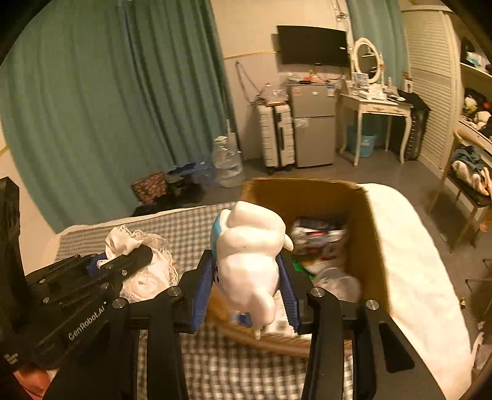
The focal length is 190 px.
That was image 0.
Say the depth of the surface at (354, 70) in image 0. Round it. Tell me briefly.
1.29 meters, roughly.

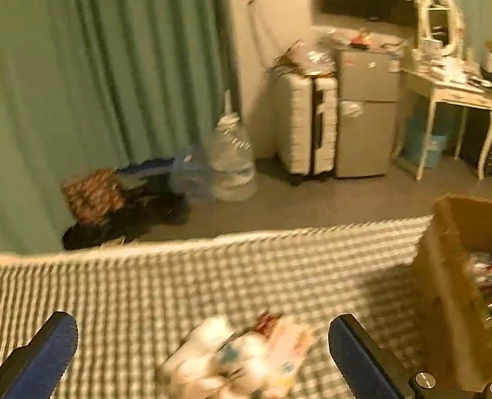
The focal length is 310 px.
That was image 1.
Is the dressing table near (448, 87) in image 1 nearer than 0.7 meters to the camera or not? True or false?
false

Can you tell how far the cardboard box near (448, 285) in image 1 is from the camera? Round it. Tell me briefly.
The cardboard box near (448, 285) in image 1 sits about 0.31 meters away.

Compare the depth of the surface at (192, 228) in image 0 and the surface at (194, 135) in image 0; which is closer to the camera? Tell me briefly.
It looks like the surface at (192, 228) in image 0 is nearer.

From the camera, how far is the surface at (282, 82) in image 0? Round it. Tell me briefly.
1.53 meters.

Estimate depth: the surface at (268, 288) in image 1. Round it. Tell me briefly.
0.43 meters or so.

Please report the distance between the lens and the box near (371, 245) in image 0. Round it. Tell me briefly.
Approximately 0.24 meters.

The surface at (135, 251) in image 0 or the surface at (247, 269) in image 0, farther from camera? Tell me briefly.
The surface at (135, 251) in image 0, I'd say.

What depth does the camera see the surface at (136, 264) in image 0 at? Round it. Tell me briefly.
I'd say 0.13 meters.

